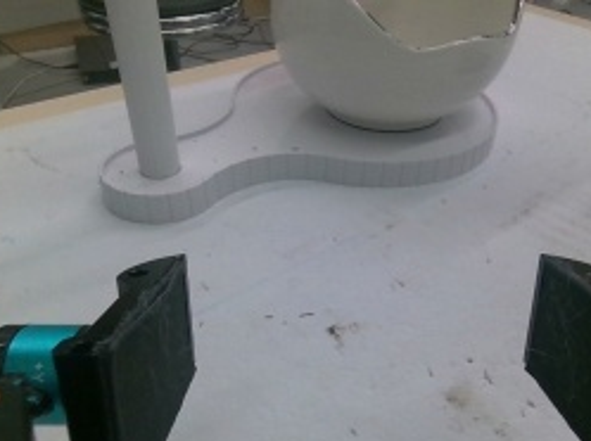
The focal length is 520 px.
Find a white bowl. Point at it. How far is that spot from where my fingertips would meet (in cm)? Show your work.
Where the fingertips would meet: at (359, 318), depth ≈ 11.4 cm
White bowl: at (390, 60), depth ≈ 24.8 cm
Ahead = object depth - fingertip depth = 24.8 - 11.4 = 13.4 cm
Right of the fingertips ≈ 2.6 cm
Down from the fingertips ≈ -11.6 cm
Distance = sqrt(ahead^2 + right^2 + down^2) = sqrt(13.4^2 + 2.6^2 + (-11.6)^2) = 17.9 cm
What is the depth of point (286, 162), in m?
0.28
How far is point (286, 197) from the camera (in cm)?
27.0
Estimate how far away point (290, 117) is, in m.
0.31
